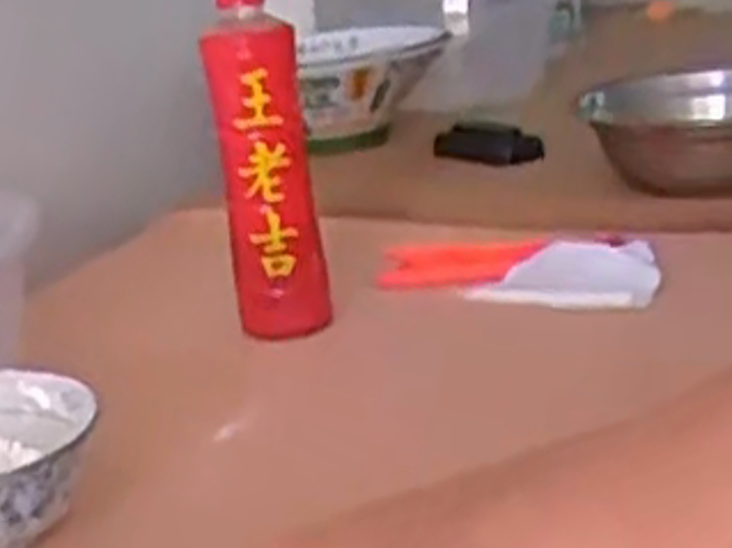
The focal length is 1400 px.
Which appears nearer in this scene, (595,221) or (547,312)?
(547,312)

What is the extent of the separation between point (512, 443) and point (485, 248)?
0.467 feet

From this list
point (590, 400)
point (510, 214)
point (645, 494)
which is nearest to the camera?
point (645, 494)

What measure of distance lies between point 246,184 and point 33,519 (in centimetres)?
34.0

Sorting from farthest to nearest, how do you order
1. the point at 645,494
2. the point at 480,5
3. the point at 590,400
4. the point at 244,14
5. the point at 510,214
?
the point at 480,5, the point at 510,214, the point at 590,400, the point at 244,14, the point at 645,494

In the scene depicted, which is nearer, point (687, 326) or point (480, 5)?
point (687, 326)

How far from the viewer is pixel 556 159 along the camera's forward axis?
1154 mm

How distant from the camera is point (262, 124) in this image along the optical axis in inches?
34.82

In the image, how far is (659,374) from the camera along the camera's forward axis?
37.84 inches

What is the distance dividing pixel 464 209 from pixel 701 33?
3.953 ft

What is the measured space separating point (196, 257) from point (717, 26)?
135.8cm

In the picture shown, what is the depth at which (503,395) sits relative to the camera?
989 mm

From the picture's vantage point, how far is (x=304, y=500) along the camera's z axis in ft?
3.356

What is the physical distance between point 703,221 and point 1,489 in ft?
2.038

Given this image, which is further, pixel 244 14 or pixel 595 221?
pixel 595 221

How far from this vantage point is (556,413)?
3.264ft

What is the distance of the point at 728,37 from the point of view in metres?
2.246

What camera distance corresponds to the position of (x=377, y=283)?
3.344 feet

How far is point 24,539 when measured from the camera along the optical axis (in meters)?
0.619

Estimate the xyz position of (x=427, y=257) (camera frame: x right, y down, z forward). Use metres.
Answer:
(0.045, -0.011, 1.039)

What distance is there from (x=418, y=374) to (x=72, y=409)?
1.179ft

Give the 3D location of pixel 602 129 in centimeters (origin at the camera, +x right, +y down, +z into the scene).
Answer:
(17.4, -10.6, 106.5)

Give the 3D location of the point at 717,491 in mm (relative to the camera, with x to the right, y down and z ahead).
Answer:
(62, 39, 251)
